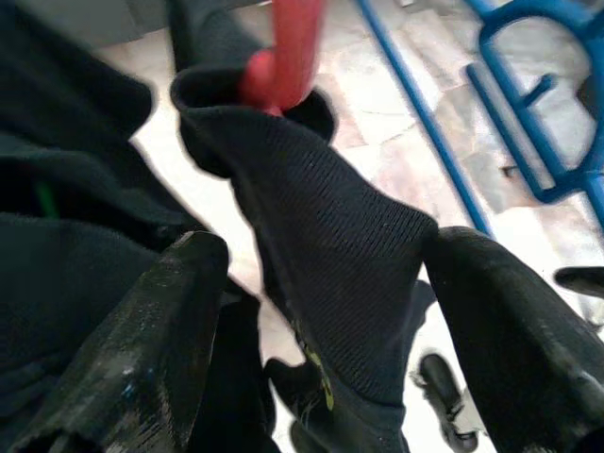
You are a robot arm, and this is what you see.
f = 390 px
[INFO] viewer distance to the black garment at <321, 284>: 10cm
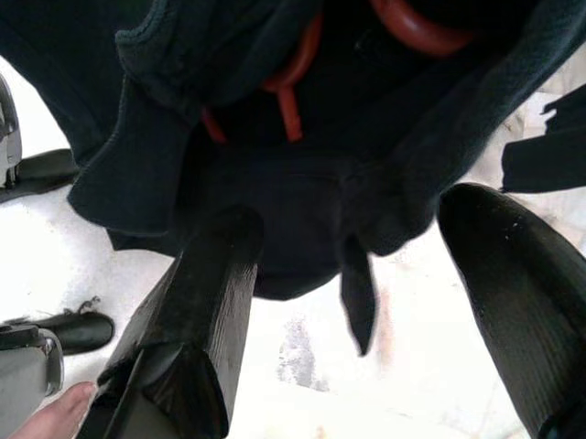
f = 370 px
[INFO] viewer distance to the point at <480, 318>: 8cm
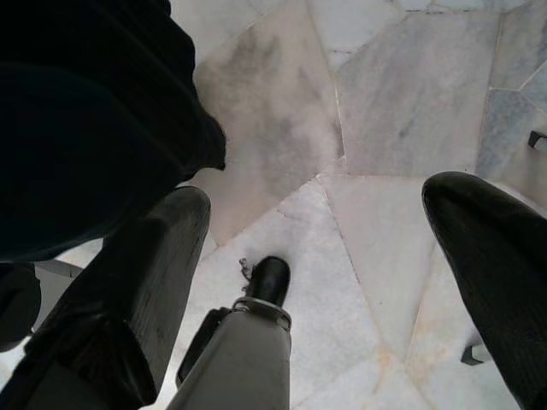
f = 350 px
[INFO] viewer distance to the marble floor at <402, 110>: 61cm
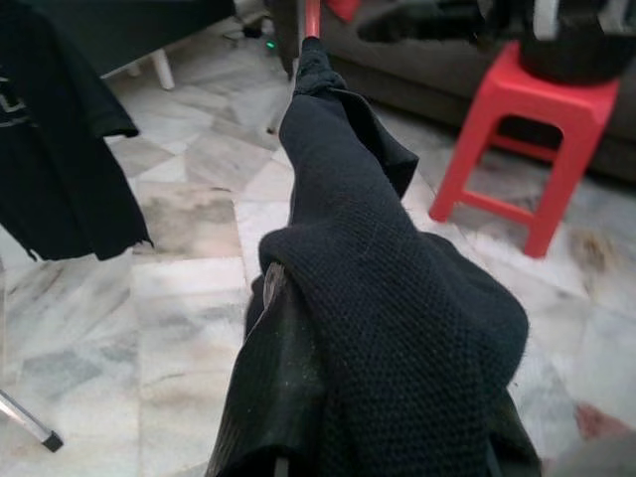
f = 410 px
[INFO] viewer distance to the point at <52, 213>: 81cm
